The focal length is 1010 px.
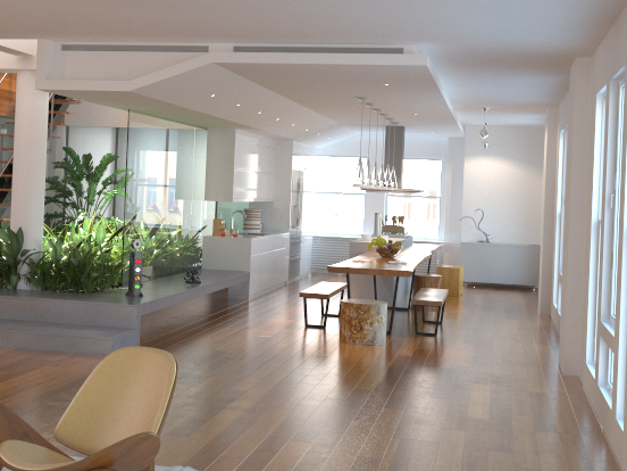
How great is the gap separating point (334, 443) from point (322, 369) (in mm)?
2452

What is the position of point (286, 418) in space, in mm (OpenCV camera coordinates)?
(-176, 1177, 6588)

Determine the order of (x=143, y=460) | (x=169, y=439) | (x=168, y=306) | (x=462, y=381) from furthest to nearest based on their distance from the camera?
(x=168, y=306) > (x=462, y=381) > (x=169, y=439) > (x=143, y=460)

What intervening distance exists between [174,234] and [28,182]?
2.65 metres

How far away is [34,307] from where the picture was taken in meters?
9.34

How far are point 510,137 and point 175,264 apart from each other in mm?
7247

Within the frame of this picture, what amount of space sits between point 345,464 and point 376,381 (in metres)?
2.49

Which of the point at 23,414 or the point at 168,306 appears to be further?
the point at 168,306

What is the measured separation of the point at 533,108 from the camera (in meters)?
13.6

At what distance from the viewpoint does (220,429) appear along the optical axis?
6192mm

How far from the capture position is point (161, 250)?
39.0ft

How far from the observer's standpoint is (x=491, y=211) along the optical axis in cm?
1733

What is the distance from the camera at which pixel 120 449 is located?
3.82 meters

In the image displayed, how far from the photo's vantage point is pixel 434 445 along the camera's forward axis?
607cm

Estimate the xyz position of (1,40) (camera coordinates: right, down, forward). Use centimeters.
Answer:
(-291, -181, 920)

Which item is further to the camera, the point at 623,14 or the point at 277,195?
the point at 277,195

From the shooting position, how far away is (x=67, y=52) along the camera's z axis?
881 centimetres

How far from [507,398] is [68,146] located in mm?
7676

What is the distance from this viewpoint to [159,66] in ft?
28.4

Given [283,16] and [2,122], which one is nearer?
[283,16]

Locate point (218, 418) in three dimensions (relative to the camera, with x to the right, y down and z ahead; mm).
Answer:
(-609, 1163, 6490)

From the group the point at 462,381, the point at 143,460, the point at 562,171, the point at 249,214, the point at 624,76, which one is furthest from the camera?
the point at 249,214

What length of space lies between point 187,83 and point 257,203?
6986mm
